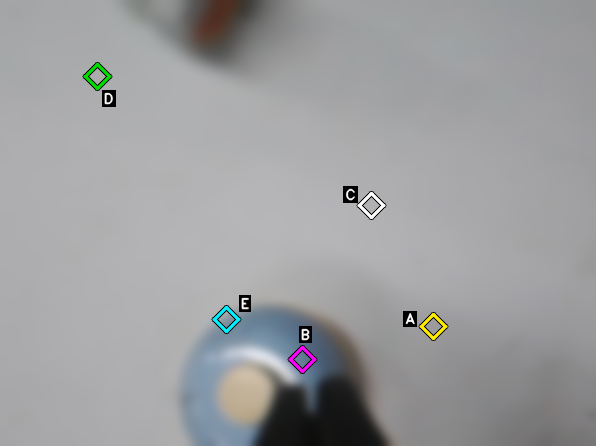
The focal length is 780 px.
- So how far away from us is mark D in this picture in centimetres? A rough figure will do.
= 32
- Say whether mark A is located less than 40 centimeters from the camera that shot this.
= yep
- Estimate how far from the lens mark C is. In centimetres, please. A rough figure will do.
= 29
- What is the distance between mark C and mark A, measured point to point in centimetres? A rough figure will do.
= 5
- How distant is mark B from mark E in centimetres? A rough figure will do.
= 3
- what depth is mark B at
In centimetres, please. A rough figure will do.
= 26
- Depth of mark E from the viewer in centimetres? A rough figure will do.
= 27
